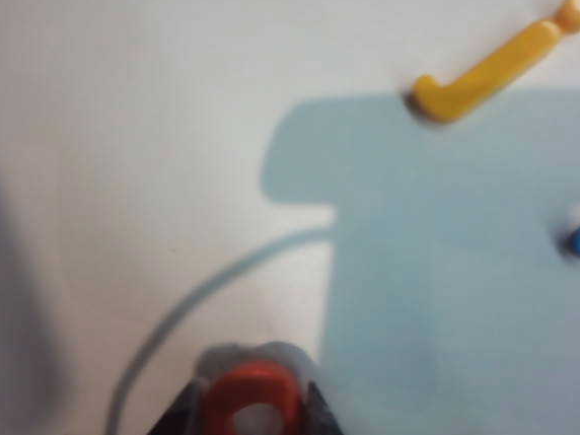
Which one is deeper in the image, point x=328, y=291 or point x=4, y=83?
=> point x=4, y=83
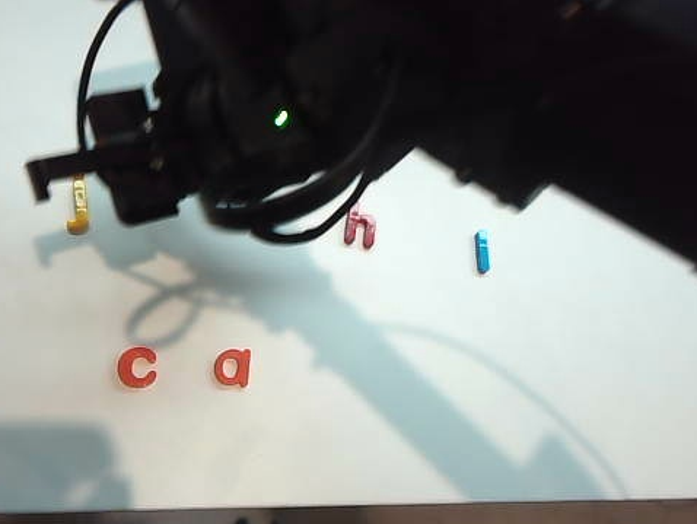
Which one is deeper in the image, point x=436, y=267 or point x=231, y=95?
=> point x=436, y=267
